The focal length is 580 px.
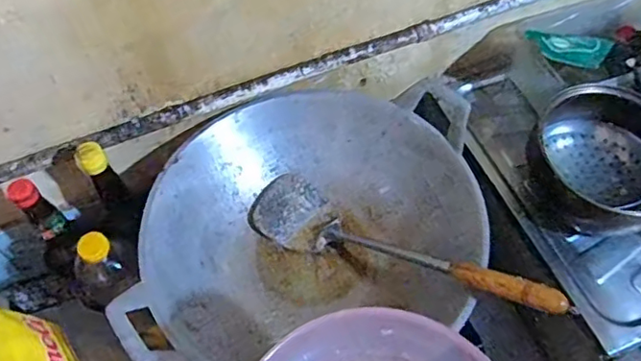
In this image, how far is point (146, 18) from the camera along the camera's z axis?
0.642 metres

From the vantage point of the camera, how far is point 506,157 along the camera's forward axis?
82.7cm

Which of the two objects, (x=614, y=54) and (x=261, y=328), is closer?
(x=261, y=328)

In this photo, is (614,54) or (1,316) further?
(614,54)

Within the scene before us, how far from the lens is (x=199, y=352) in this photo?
0.595 m

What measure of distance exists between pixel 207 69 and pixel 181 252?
0.749 ft

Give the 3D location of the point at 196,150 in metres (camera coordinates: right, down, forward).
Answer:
(-0.160, -0.040, 0.750)

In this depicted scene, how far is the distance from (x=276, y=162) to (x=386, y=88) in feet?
0.690

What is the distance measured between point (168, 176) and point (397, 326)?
0.370 metres

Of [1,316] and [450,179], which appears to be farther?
[450,179]

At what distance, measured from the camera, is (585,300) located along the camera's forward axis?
2.289 feet

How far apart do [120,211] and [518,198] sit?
21.07 inches

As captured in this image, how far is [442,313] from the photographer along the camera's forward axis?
700 millimetres

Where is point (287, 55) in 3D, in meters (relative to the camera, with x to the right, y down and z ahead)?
(-0.043, -0.165, 0.750)

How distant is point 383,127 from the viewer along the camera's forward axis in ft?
2.528

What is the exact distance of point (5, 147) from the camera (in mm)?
706

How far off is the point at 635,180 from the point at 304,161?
17.39 inches

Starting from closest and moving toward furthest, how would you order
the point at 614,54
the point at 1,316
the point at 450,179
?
the point at 1,316 < the point at 450,179 < the point at 614,54

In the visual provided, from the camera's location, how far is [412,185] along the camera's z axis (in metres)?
0.749

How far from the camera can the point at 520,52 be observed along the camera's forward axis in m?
0.854

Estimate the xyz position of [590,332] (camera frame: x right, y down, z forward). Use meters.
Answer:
(0.310, 0.173, 0.680)

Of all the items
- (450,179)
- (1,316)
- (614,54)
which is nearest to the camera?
(1,316)

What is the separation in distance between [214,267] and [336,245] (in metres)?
0.158
